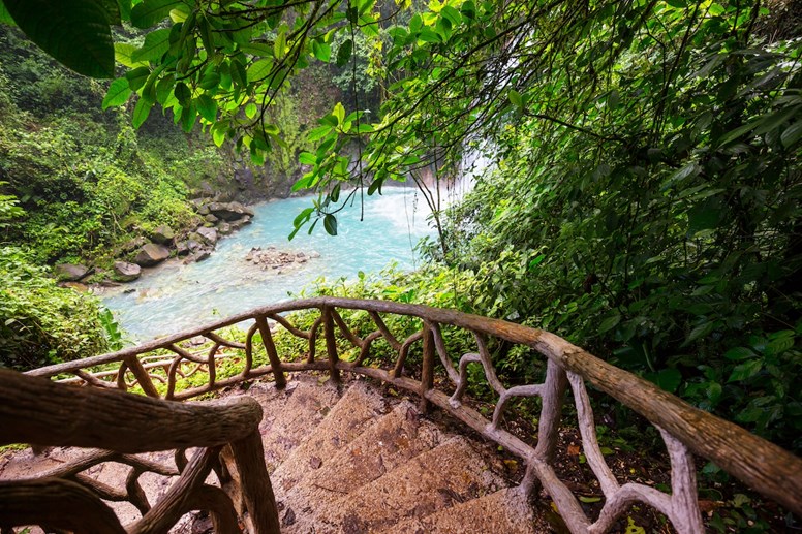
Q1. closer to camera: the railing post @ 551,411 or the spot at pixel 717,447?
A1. The spot at pixel 717,447.

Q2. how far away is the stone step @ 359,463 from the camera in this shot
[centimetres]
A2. 233.2 cm.

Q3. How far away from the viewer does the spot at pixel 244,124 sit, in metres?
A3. 1.649 m.

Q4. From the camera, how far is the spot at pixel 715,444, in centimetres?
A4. 115.1 cm.

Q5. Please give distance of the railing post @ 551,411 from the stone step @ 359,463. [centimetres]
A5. 117.8 cm.

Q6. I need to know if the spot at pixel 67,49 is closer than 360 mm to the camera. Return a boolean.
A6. False

